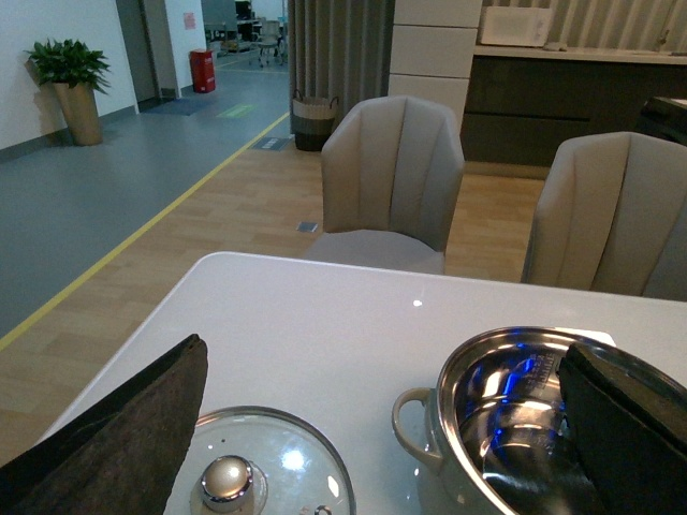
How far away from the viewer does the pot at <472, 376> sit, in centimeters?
41.4
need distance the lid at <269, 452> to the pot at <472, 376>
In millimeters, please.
233
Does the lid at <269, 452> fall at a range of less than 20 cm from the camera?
nope
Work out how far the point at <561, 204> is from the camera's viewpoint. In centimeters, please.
107.7
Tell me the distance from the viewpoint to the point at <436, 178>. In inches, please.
53.1
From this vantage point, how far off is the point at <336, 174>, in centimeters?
144.7
